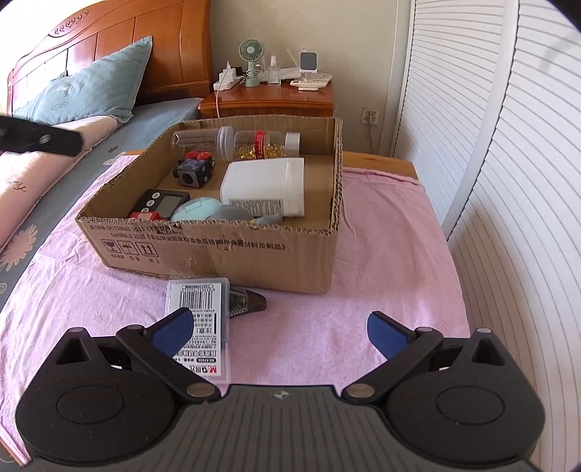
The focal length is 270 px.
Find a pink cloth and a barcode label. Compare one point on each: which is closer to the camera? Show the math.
Pink cloth: pixel (394, 266), depth ≈ 25.9 cm
Barcode label: pixel (194, 297), depth ≈ 21.3 cm
Comparison: 21.3 < 25.9
Closer to the camera: barcode label
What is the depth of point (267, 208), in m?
0.264
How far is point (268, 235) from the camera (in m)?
0.187
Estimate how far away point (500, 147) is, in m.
0.349
